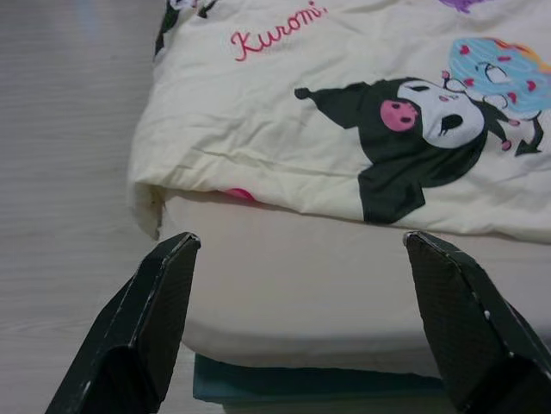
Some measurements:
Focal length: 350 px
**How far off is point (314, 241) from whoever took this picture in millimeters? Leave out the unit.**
362

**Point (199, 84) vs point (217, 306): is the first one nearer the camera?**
No.

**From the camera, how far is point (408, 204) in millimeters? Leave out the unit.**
361

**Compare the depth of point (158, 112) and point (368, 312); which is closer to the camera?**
point (368, 312)

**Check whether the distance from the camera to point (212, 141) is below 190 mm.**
No.

